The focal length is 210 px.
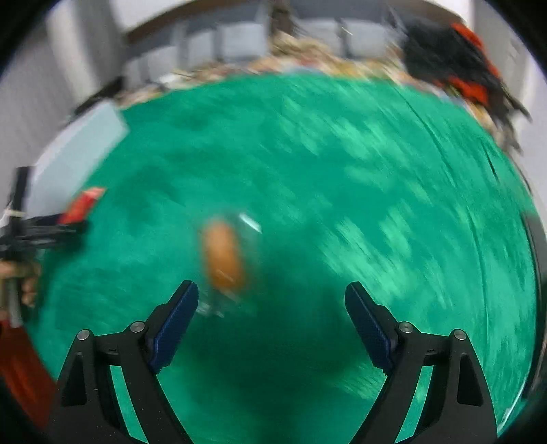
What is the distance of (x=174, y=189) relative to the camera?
0.227 metres

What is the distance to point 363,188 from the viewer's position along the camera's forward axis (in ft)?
0.630

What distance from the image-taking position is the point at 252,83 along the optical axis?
403 mm

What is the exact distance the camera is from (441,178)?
18.9 cm

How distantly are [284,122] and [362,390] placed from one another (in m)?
0.317

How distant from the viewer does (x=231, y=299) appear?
0.495 feet

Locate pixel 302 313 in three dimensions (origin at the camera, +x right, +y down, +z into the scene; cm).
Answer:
(2.2, 6.1, 13.9)

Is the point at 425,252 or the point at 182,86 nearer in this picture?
the point at 425,252

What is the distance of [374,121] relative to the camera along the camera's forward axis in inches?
10.39

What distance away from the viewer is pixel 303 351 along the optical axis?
0.406 feet

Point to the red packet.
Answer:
(81, 203)

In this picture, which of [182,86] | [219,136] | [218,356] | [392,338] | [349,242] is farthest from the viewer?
[182,86]

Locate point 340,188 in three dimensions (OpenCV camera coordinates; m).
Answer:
(0.067, -0.037, 0.196)

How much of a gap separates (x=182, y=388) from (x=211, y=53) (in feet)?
4.593

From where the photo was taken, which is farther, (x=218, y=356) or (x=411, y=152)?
(x=411, y=152)

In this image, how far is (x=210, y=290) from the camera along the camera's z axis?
156mm

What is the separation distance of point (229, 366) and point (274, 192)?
157mm

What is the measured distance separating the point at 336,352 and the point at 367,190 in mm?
149
